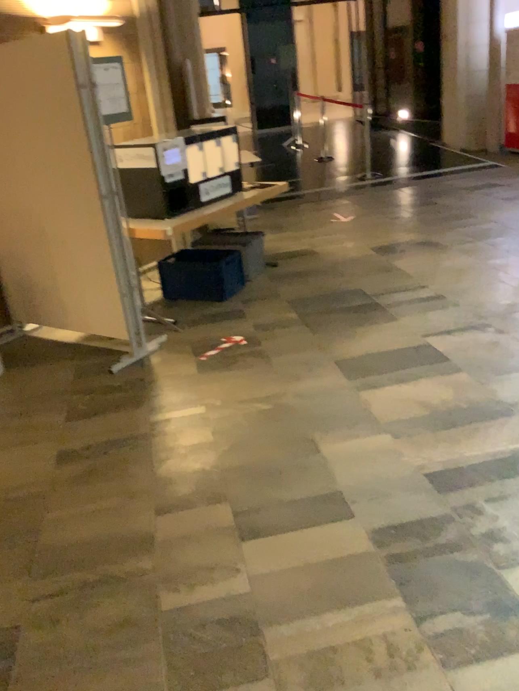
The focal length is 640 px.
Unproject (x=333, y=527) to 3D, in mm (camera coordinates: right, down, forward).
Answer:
(276, 676, 2407)

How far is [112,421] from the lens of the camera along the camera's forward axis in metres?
3.38

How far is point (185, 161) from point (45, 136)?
1.16m

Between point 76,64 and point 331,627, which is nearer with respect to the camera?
point 331,627

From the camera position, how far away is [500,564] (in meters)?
2.15

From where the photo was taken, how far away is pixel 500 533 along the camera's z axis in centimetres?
228

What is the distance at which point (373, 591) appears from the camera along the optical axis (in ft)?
6.87

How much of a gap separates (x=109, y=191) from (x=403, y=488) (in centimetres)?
243

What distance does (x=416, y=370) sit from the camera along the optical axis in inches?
138

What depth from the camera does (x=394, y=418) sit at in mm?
3076

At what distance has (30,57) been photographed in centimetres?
364

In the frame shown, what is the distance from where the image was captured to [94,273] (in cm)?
406

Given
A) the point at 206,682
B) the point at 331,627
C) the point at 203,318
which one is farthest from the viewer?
the point at 203,318

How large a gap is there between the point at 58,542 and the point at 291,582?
94 cm

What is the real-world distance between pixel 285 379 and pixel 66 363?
150cm

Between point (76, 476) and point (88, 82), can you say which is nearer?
point (76, 476)

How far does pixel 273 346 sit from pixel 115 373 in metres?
0.99

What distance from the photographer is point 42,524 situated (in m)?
2.61

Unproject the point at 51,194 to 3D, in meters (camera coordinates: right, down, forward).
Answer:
(-1.30, -0.94, 3.99)

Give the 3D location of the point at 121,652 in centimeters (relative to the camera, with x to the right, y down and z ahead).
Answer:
(-42, 93, 197)

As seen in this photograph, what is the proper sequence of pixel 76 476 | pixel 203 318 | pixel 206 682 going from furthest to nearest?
pixel 203 318, pixel 76 476, pixel 206 682

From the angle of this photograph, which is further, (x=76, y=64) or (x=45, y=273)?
(x=45, y=273)

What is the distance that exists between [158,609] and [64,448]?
1.28 m
